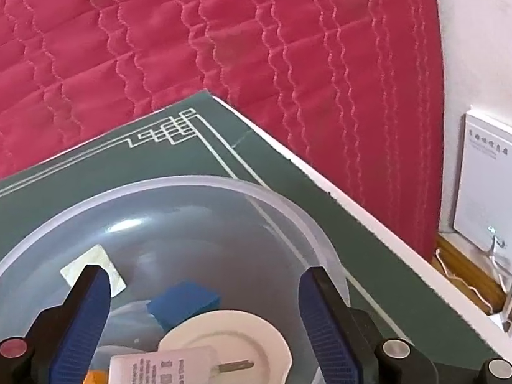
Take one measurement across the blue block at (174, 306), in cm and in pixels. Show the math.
Actual span: about 3.3 cm
Edge pixels: (153, 317), (210, 289)
Span in pixels = sqrt((210 - 153)^2 + (317 - 289)^2) = 64 px
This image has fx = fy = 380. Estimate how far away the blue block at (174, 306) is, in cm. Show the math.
Distance from the camera = focal length * actual span / span in pixels = 380 * 3.3 / 64 = 19.6 cm
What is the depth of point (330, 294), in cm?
9.5
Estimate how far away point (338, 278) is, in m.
0.16
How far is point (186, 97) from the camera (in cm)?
49.2
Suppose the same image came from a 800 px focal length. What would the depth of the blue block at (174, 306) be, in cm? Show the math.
Distance from the camera = focal length * actual span / span in pixels = 800 * 3.3 / 64 = 41.2 cm
